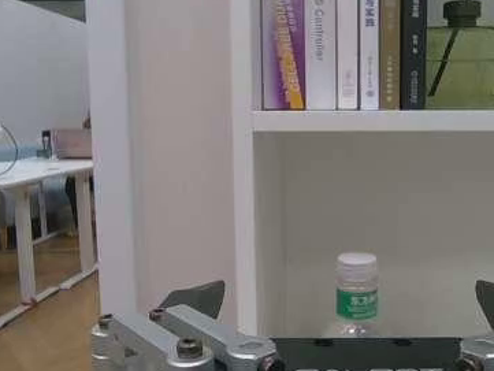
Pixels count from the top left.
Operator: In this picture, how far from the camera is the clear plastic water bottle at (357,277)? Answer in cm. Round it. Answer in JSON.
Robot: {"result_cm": 51}
